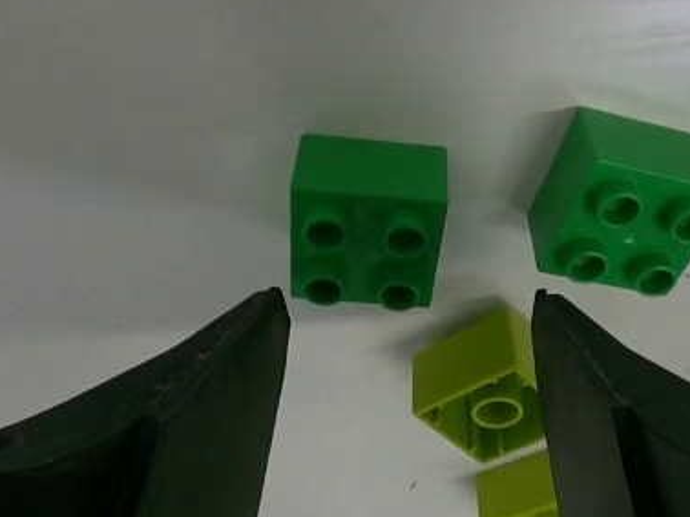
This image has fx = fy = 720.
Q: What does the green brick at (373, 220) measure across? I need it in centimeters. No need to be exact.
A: ~3 centimetres
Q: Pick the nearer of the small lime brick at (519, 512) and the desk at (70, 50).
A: the desk
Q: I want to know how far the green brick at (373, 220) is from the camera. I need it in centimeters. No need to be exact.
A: ~14 centimetres
